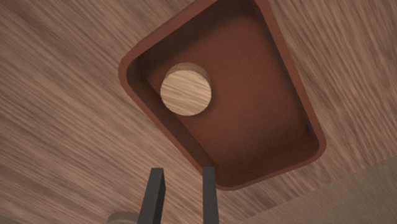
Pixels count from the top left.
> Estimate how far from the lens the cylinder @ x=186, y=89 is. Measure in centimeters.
Close to 24 centimeters.
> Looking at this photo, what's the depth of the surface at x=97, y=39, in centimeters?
It's about 24 centimeters away.
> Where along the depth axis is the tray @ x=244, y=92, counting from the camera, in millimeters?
263 millimeters, roughly.
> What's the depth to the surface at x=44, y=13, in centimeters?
Around 22 centimeters.
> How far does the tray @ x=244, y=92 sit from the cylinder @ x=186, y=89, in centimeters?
Estimated: 8 centimeters.
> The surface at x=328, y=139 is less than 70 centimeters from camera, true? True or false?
True
